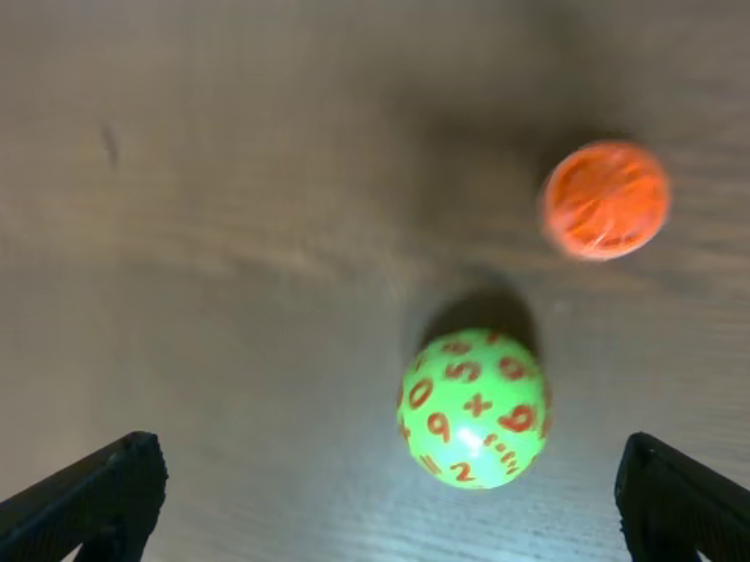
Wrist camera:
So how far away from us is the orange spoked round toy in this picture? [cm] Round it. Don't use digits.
twenty-three centimetres
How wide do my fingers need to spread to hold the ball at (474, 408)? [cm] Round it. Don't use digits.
six centimetres
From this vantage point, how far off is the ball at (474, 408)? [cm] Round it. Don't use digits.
nineteen centimetres
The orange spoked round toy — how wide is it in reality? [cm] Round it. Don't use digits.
six centimetres
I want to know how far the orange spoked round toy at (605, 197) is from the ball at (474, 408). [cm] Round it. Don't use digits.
eleven centimetres
